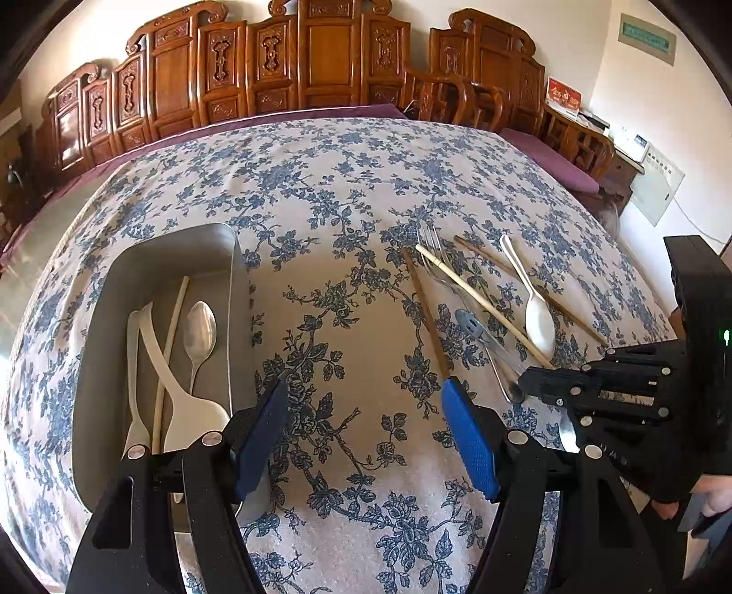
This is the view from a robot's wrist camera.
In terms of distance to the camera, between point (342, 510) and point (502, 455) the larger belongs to point (342, 510).
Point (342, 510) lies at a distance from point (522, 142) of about 1308 mm.
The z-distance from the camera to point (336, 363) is 192 mm.
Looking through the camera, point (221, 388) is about 171 mm away.
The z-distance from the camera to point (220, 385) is 172 mm.
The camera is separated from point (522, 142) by 892 mm.
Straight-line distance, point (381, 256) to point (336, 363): 116 mm.
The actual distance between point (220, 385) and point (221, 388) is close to 3 mm.
